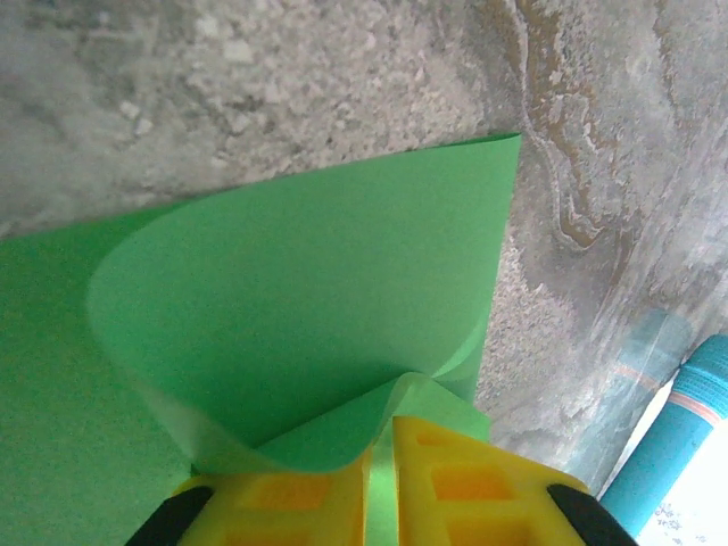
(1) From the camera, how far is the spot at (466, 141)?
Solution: Approximately 0.077 m
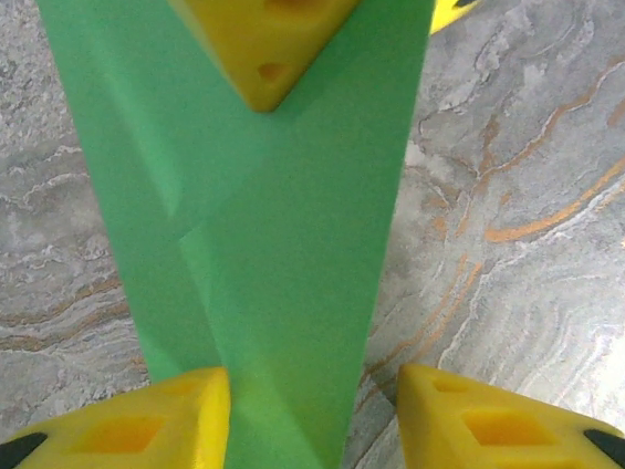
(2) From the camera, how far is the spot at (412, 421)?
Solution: Approximately 0.081 m
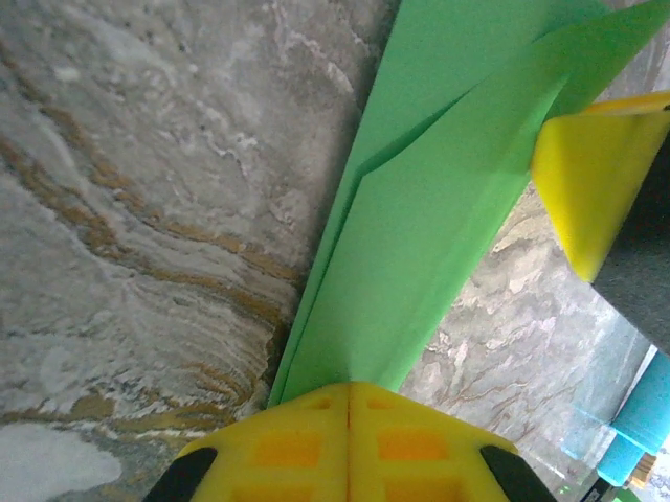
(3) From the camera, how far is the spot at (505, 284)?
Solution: Approximately 0.126 m
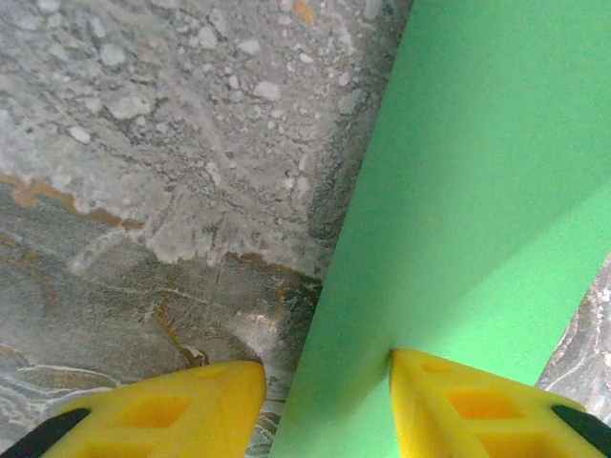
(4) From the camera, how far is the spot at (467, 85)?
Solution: Approximately 0.073 m
